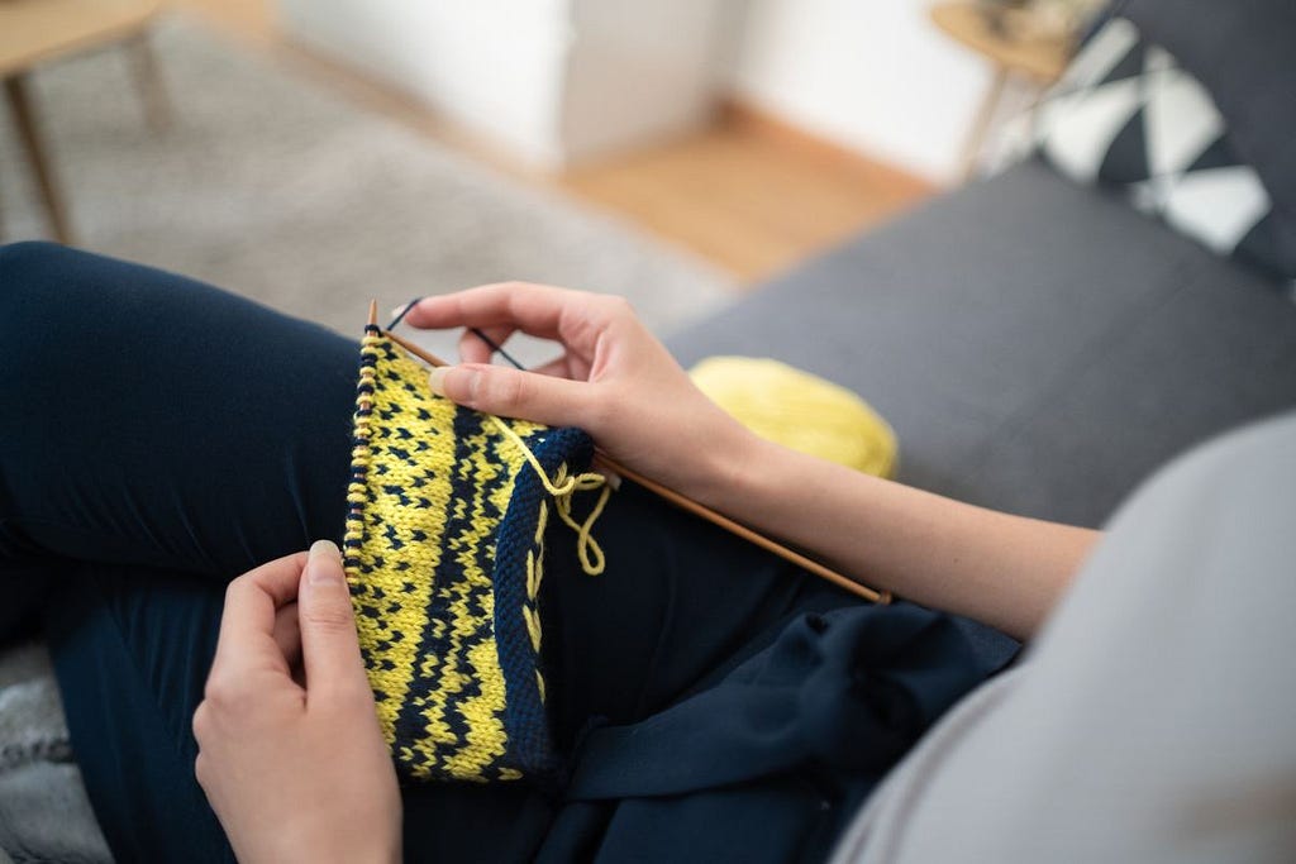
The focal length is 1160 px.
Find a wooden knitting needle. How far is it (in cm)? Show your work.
Position in the image: (685, 500)
Endpoints: (370, 321), (886, 601)
Size in the image = √((886 − 370)² + (601 − 321)²) = 587 px
Actual size ≈ 27.5 cm
Depth = focal length × actual size / size in the image = 1160 × 27.5 / 587 = 54.3 cm
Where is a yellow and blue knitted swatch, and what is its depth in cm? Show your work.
Position in the image: (452, 571)
Endpoints: (398, 344), (476, 779)
Size in the image = √((476 − 398)² + (779 − 344)²) = 442 px
Actual size ≈ 19.2 cm
Depth = focal length × actual size / size in the image = 1160 × 19.2 / 442 = 50.4 cm
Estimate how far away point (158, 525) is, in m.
0.50
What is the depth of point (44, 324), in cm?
48.7
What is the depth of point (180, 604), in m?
0.53
